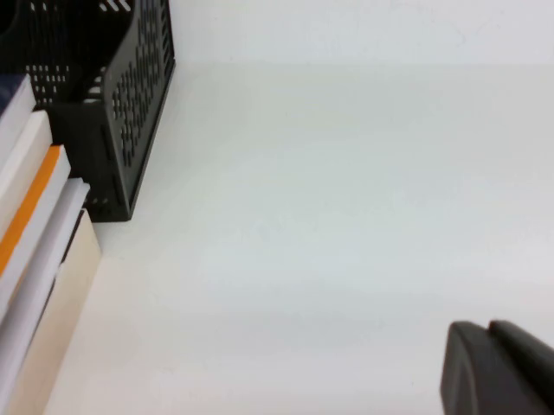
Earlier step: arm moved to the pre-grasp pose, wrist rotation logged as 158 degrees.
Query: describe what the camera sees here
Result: A mostly empty white surface with a black slatted plastic object at the top left, a stack of book-like items along the left edge, and a dark gripper tip at the bottom right.
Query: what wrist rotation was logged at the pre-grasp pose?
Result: 158 degrees
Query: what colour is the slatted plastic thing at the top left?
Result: It's black.
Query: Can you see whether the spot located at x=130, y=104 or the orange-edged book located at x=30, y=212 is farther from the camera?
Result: The spot located at x=130, y=104
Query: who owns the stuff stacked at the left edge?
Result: Can't tell who owns it from the photo.
